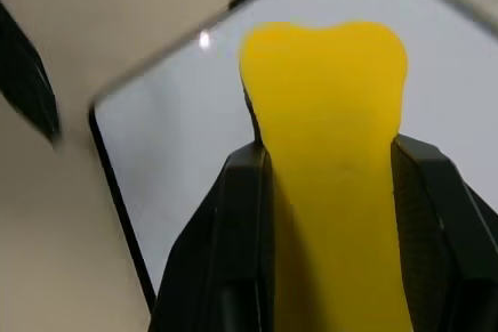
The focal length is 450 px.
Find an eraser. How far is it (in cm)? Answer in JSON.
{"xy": [326, 170], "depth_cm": 9.4}
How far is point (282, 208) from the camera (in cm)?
9.2
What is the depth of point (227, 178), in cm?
7.9
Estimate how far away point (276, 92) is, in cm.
9.7
